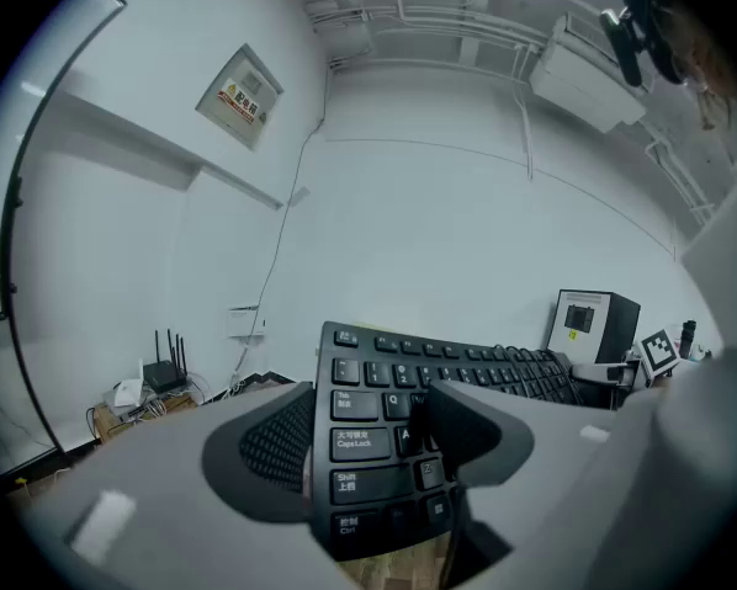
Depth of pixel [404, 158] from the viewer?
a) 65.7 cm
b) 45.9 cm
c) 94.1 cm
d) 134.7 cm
b
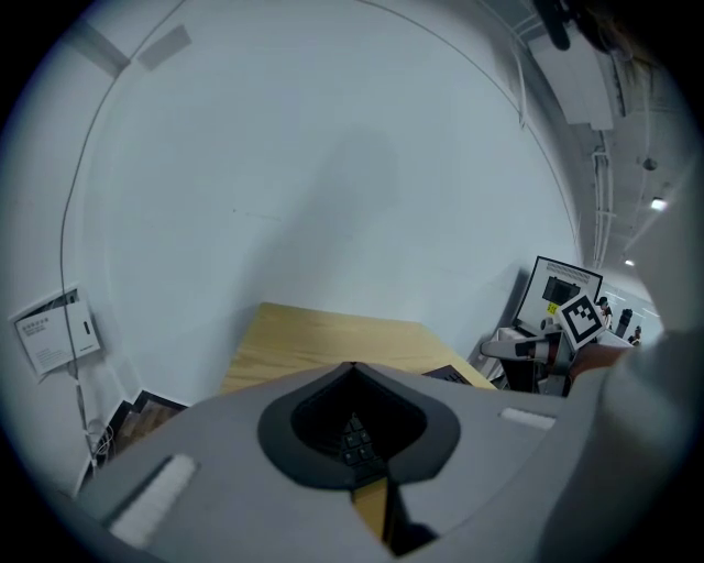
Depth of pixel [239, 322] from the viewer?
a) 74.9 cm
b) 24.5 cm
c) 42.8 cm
c
